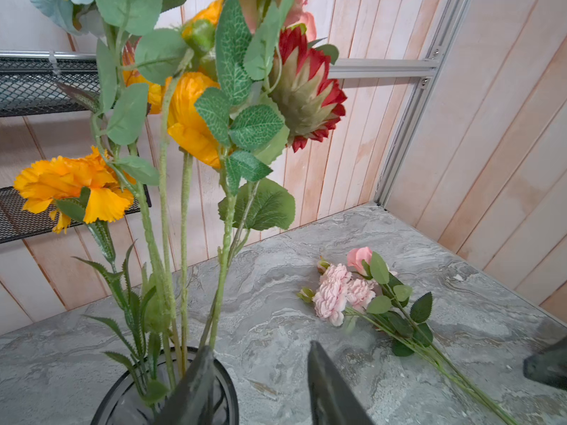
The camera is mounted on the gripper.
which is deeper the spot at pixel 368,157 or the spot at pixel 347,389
The spot at pixel 368,157.
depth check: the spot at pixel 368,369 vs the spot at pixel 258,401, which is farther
The spot at pixel 368,369.
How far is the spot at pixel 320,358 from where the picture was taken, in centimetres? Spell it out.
Eight centimetres.
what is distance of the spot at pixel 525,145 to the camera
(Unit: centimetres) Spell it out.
Fifty-seven centimetres.
